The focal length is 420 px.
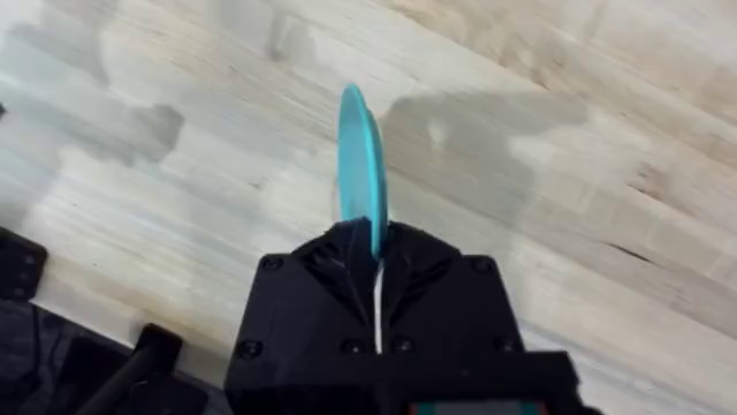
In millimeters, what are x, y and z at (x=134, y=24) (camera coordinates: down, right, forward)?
(-171, -232, 407)

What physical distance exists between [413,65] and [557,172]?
0.17 m

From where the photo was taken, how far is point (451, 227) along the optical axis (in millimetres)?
430

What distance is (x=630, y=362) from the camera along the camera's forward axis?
0.45 m

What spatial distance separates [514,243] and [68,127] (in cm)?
47.1

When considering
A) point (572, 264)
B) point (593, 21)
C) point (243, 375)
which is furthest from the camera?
point (572, 264)

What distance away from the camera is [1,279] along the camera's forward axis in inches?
18.02

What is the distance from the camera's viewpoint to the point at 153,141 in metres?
0.43

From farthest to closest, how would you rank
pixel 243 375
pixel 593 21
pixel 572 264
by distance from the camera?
pixel 572 264 → pixel 593 21 → pixel 243 375

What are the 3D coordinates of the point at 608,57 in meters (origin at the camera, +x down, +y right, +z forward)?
(-0.134, 0.218, 0.389)

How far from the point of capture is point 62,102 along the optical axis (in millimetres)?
426

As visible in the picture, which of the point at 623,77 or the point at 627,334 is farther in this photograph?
the point at 627,334

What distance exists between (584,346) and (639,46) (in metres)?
0.30

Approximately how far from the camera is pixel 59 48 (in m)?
0.41

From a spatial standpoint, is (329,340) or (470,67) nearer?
(329,340)

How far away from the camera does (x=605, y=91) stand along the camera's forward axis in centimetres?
39.5

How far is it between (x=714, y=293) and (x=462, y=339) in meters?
0.45

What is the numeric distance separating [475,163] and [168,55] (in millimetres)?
318

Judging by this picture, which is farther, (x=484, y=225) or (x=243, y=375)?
(x=484, y=225)

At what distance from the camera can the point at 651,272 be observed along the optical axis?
428 millimetres

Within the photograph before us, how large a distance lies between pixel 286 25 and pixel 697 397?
1.893ft

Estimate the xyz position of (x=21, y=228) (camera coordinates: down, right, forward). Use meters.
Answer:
(0.030, -0.382, 0.456)

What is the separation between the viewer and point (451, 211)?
1.400 feet
